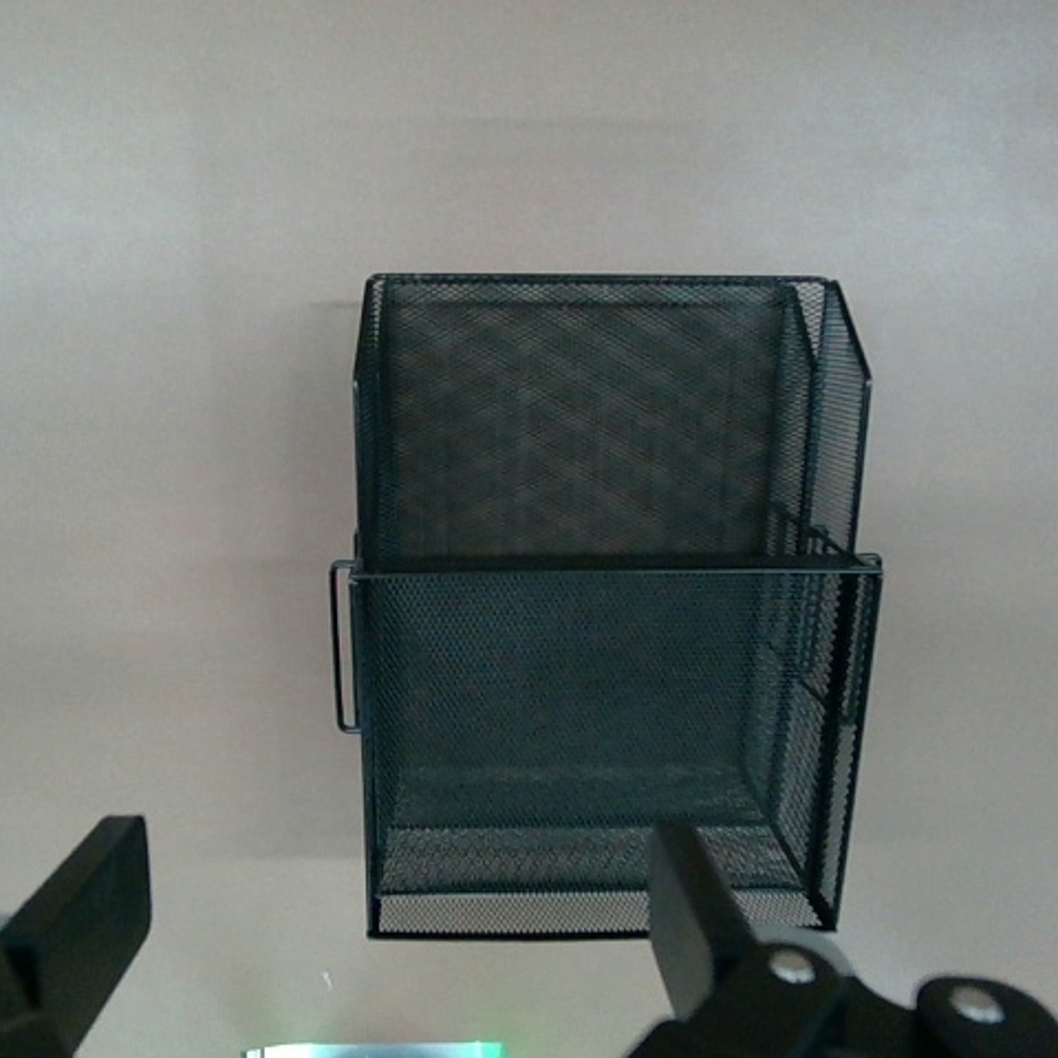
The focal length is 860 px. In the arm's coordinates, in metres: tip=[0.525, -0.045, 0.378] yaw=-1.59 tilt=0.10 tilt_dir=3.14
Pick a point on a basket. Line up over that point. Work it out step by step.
Basket: pixel (613, 596)
Spot straight below the gripper: (438, 497)
Offset right in the image ≈ 0.111 m
Offset up in the image ≈ -0.067 m
Image right, in the arm's axes = (cos(yaw), sin(yaw)) = (cos(-1.59), sin(-1.59)) = (-0.019, -1.000)
Image up, in the arm's axes = (-sin(yaw), cos(yaw)) = (1.000, -0.019)
Move = offset right × image right + offset up × image up = 0.111 × (-0.019, -1.000) + (-0.067) × (1.000, -0.019) = (-0.069, -0.110) m
Target = tip + move = (0.525, -0.045) + (-0.069, -0.110) = (0.456, -0.155) m
Distance to move = √((-0.069)² + (-0.110)²) = 0.130 m
Lined up before moving (within 0.02 m)? 0.130 ≥ 0.02, so no
